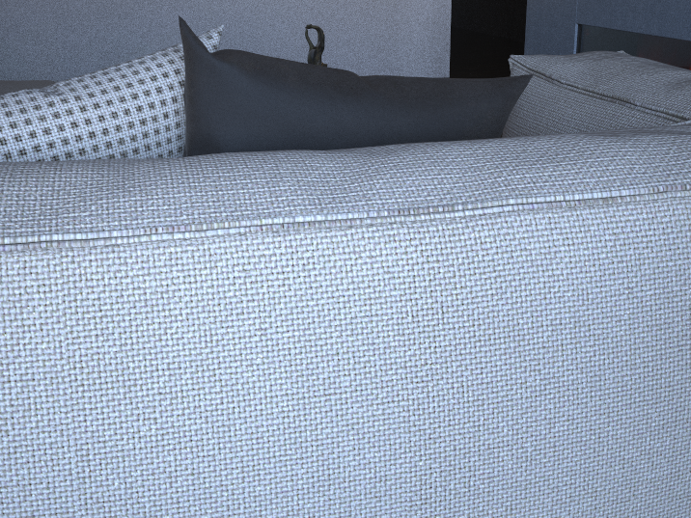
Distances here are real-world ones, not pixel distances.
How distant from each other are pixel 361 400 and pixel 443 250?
153mm

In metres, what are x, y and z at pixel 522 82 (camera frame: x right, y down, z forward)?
(0.23, -0.23, 1.12)

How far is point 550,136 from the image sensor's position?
920 mm

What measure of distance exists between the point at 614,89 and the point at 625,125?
0.44 feet

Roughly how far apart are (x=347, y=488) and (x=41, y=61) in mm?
5309

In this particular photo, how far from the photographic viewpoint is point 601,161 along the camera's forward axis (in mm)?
848

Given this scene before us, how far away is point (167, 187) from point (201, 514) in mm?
289

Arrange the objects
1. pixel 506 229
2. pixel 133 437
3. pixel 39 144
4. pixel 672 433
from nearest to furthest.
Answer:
pixel 133 437 → pixel 506 229 → pixel 672 433 → pixel 39 144

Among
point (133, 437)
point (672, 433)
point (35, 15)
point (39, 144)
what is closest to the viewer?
point (133, 437)

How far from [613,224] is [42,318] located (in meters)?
0.52

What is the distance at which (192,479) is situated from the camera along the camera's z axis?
0.74 m

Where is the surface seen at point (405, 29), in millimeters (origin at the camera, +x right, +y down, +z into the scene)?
(421, -1604, 5928)

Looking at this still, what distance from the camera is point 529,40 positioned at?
388 centimetres

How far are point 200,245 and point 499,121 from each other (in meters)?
0.52

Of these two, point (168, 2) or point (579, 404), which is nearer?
point (579, 404)

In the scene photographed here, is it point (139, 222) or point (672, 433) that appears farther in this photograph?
point (672, 433)

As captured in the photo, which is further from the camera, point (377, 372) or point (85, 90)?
point (85, 90)

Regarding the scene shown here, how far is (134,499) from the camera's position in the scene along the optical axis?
735 mm

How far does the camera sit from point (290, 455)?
0.76 m

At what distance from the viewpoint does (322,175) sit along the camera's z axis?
82 cm

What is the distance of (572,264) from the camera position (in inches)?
31.2

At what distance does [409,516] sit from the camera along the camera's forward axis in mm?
796

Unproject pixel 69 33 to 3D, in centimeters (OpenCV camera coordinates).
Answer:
(-178, -146, 545)
